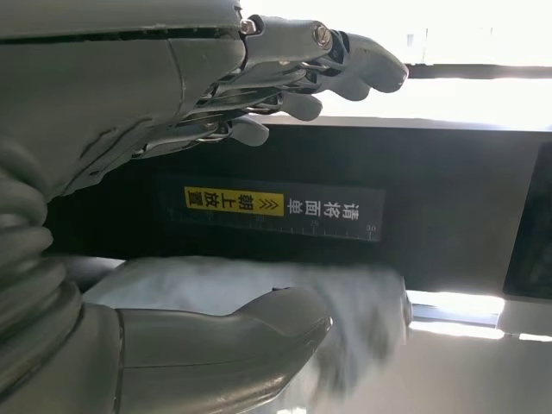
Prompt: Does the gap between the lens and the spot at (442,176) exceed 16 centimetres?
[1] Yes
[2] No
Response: [1] Yes

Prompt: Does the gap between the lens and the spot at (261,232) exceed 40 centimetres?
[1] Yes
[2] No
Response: [2] No

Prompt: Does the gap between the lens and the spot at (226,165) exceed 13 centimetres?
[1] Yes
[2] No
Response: [1] Yes

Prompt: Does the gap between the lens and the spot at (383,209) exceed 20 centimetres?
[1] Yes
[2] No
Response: [1] Yes

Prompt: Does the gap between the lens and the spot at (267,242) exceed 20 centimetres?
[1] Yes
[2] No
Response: [1] Yes

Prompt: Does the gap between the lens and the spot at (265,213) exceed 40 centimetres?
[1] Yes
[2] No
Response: [2] No

